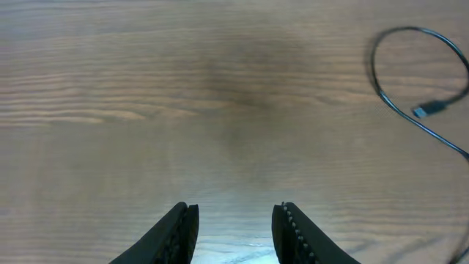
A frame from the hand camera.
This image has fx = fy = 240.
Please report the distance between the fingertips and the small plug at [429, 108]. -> The distance from the fingertips to the small plug at [429, 108] is 357 mm.
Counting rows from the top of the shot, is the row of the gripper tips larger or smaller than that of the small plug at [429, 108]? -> The row number is larger for the gripper tips.
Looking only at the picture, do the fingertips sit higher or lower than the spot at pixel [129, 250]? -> In the picture, the fingertips appear higher than the spot at pixel [129, 250].
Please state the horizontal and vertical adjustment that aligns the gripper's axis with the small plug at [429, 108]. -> The sideways and vertical offset from the gripper's axis to the small plug at [429, 108] is 265 mm right and 42 mm down.
